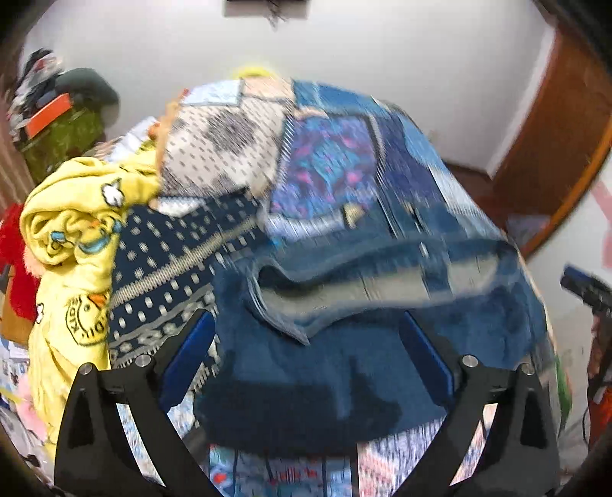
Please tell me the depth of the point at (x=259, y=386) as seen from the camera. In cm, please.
Somewhere near 18.3 cm.
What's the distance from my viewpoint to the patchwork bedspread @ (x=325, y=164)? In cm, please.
41.1 cm from the camera.
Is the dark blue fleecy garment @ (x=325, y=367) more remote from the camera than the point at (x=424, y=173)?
no
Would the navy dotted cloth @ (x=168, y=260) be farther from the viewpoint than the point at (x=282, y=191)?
no
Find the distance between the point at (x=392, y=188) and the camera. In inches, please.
16.0 in from the camera.
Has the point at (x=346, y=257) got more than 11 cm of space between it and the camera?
yes
